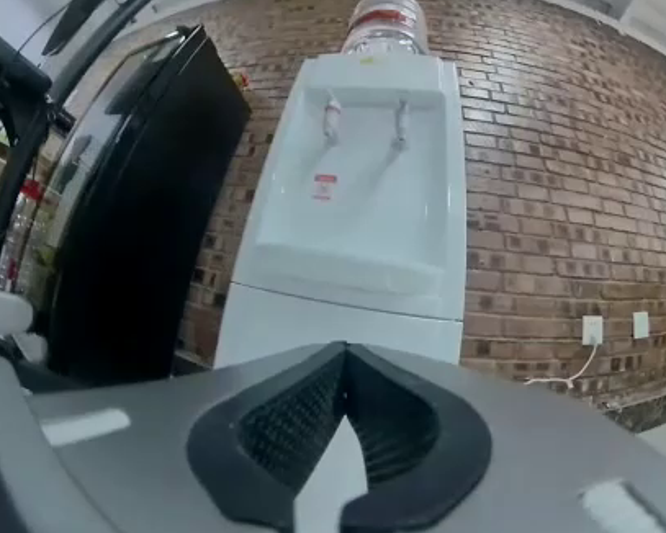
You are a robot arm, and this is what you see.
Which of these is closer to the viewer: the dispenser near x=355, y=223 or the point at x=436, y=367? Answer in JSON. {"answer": "point at x=436, y=367"}
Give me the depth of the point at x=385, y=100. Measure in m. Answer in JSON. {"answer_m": 0.339}
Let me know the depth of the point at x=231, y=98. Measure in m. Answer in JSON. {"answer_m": 0.695}
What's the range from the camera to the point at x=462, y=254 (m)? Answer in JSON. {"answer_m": 0.273}
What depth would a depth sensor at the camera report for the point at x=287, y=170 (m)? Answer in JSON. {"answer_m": 0.351}
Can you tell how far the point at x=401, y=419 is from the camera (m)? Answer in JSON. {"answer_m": 0.077}
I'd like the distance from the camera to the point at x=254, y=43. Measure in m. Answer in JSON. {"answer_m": 0.954}
